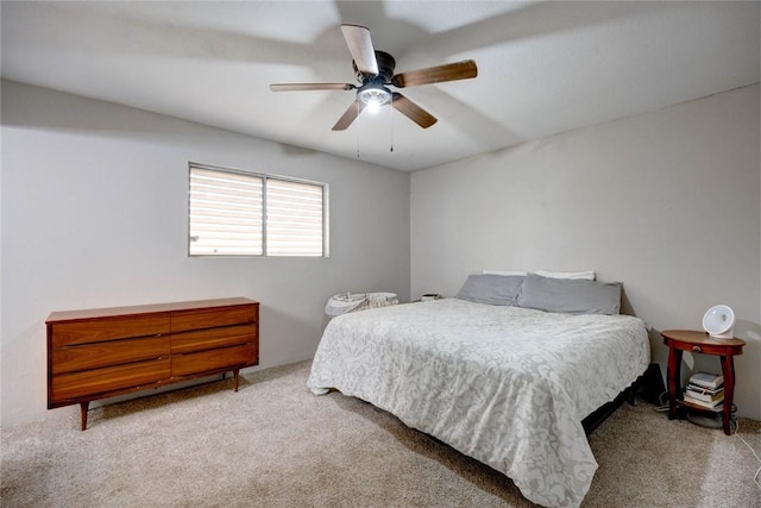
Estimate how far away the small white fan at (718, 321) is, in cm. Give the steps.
Endpoints: (718, 304), (718, 338)
Actual span: about 23.3 cm
Span in pixels = 338 - 304 = 34 px
Focal length: about 340 px
Distance from the camera = focal length * actual span / span in pixels = 340 * 23.3 / 34 = 233.0 cm
